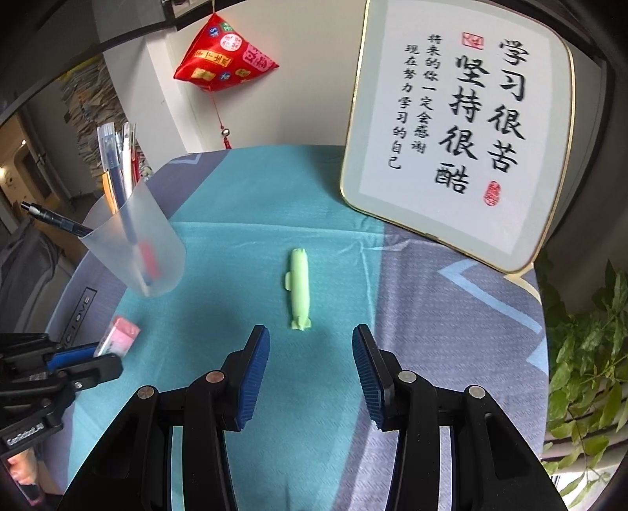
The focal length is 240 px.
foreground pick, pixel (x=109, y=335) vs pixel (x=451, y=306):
pixel (x=109, y=335)
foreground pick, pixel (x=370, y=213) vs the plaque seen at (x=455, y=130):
plaque seen at (x=455, y=130)
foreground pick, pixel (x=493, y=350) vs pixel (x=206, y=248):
pixel (x=493, y=350)
